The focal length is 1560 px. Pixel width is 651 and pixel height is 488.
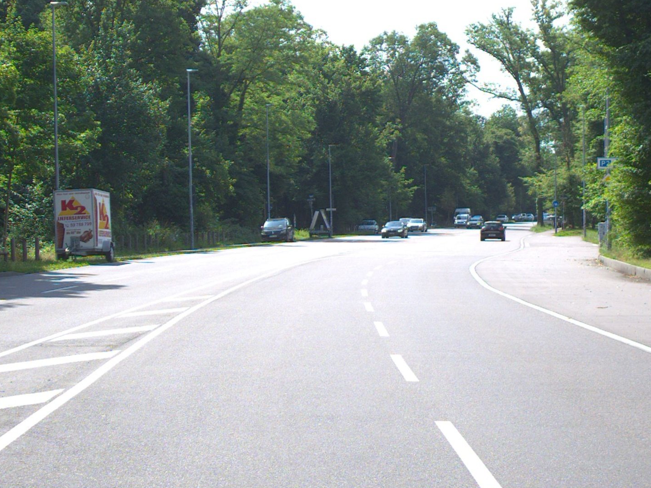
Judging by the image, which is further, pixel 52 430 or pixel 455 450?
pixel 52 430

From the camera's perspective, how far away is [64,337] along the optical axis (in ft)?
66.0

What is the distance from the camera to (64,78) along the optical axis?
61.7 meters

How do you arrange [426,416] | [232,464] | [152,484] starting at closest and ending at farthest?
[152,484] < [232,464] < [426,416]

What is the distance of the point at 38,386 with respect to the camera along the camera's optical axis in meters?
14.2

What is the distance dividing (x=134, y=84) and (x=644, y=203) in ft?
95.9

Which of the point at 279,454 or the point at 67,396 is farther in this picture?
the point at 67,396

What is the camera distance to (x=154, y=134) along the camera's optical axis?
246 feet

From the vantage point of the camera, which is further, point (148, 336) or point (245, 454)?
point (148, 336)

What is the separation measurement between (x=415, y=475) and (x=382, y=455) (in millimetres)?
915

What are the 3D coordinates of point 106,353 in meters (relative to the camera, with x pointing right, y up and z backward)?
(-2.49, -1.23, -17.68)

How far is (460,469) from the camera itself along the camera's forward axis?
31.8ft

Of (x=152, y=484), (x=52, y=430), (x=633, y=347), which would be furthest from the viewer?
(x=633, y=347)

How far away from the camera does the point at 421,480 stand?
364 inches

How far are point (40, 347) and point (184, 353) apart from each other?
1869 millimetres

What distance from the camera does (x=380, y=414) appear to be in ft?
41.1

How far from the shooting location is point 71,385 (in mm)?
14369

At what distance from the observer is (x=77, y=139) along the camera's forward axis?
6310 centimetres

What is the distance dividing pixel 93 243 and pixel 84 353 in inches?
1381

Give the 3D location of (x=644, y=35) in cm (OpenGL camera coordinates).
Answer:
(1052, 682, -5153)

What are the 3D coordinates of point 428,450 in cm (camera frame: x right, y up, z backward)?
(69, -139, -1053)

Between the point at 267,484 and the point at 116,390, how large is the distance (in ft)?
16.8

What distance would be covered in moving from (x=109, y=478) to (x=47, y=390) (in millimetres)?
4944
